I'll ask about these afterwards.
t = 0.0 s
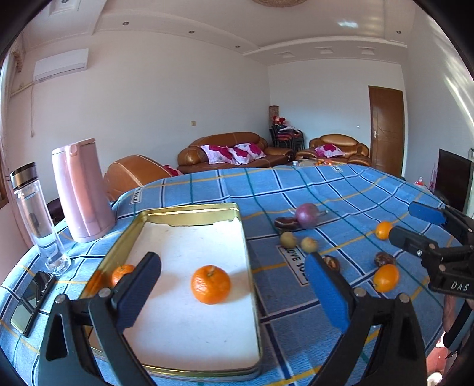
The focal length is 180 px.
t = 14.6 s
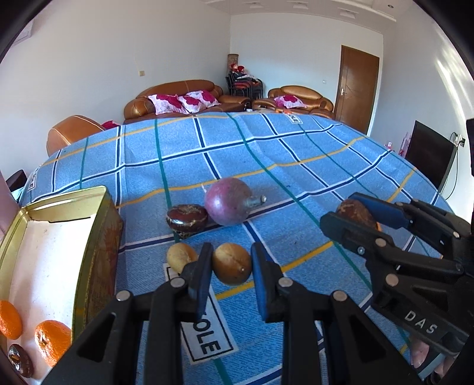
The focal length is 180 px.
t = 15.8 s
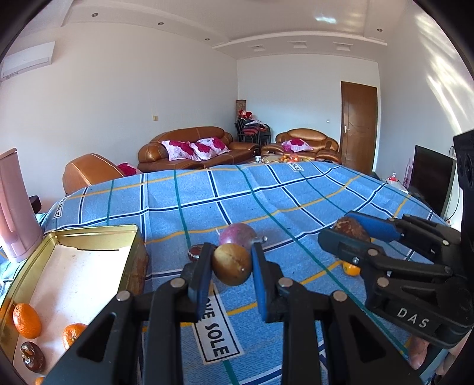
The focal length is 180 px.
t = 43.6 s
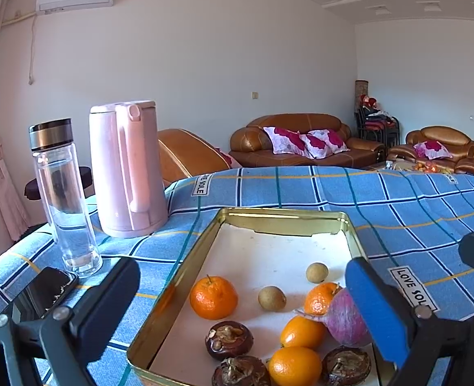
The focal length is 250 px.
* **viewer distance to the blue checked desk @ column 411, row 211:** 16 in
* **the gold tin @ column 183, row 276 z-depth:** 10 in
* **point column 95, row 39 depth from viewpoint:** 68 in
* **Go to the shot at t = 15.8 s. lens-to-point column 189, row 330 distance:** 6 in
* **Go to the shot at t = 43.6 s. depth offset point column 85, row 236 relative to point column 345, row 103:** -142 in
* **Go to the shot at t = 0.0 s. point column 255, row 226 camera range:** 14 in
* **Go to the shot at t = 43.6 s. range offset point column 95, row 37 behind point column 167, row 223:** 50 in
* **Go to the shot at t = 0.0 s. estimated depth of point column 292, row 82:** 141 in
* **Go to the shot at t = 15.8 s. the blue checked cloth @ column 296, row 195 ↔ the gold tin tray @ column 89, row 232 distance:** 16 in
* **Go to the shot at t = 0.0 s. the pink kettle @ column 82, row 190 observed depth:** 10 in
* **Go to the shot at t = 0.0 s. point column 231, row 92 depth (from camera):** 125 in
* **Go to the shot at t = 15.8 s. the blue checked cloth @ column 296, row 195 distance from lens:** 15 in
